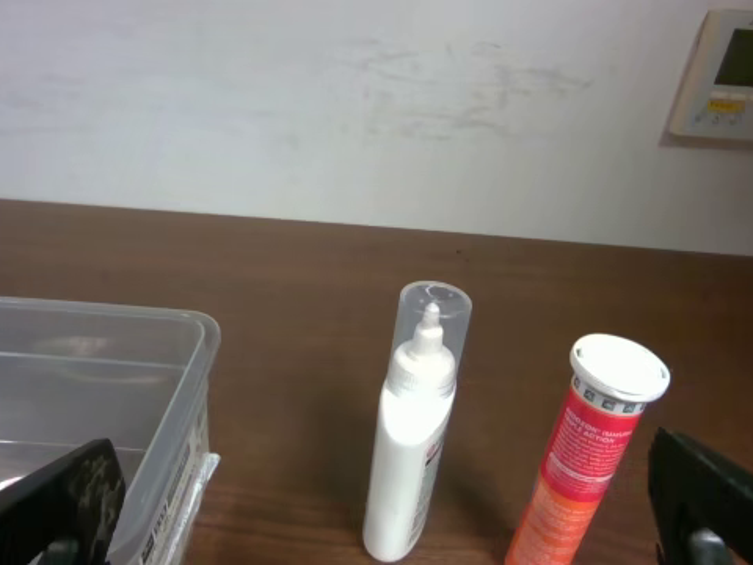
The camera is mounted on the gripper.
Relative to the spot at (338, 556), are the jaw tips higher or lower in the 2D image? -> Higher.
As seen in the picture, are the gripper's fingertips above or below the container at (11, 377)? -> Below.
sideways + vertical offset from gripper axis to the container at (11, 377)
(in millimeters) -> 194 to the left / 92 down
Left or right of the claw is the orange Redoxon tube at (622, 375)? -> right
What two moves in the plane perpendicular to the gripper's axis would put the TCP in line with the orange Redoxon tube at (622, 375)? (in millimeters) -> 92 to the right / 35 down
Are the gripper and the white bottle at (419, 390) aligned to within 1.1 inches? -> No.
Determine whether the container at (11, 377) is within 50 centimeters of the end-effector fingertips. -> Yes.
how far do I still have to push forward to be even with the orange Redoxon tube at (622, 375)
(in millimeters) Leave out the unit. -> 80
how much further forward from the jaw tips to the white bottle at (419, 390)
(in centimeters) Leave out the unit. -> 10.4
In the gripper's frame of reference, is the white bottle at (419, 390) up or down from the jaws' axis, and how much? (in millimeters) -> 59 down
